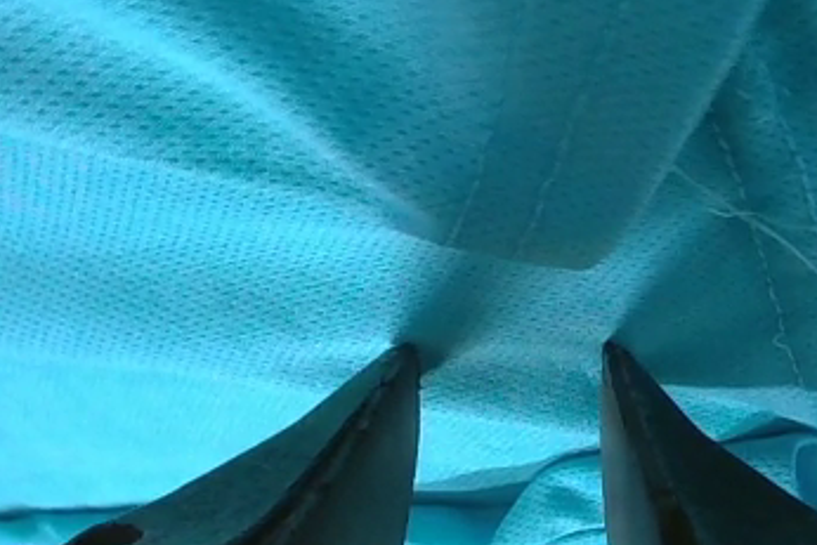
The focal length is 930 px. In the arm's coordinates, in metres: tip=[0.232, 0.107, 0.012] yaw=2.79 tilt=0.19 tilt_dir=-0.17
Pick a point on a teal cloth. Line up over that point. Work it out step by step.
Teal cloth: pixel (230, 48)
Spot straight below the gripper: (507, 369)
Error right in the picture ≈ -0.024 m
Error up in the picture ≈ 0.070 m
Picture right, in the arm's axes = (cos(yaw), sin(yaw)) = (cos(2.79), sin(2.79)) = (-0.939, 0.344)
Picture up, in the arm's axes = (-sin(yaw), cos(yaw)) = (-0.344, -0.939)
Move = error right × picture right + error up × picture up = -0.024 × (-0.939, 0.344) + 0.070 × (-0.344, -0.939) = (-0.002, -0.074) m
Target = tip + move = (0.232, 0.107) + (-0.002, -0.074) = (0.230, 0.033) m
Length of the move = √((-0.002)² + (-0.074)²) = 0.074 m
Lined up already (within 0.02 m)? 0.074 ≥ 0.02, so no
